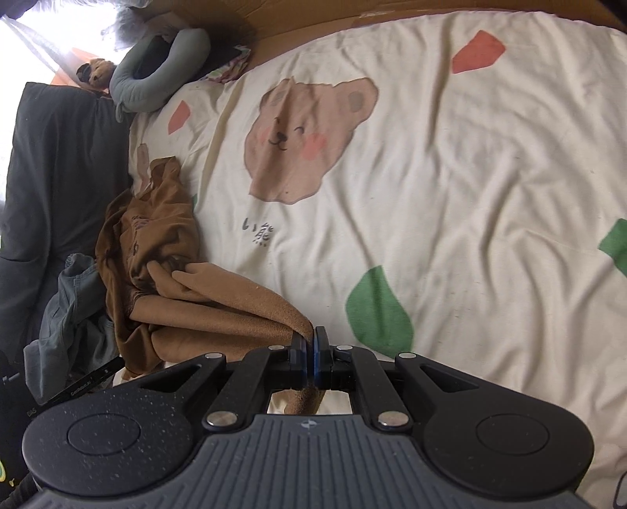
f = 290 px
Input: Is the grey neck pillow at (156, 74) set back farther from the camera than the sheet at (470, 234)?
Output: Yes.
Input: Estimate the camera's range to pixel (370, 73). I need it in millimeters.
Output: 294 millimeters.
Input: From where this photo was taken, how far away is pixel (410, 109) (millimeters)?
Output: 253 millimeters.
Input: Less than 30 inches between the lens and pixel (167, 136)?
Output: Yes.
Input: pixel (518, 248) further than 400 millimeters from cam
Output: No.
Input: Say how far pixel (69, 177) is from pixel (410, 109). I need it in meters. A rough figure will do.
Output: 0.80 meters.
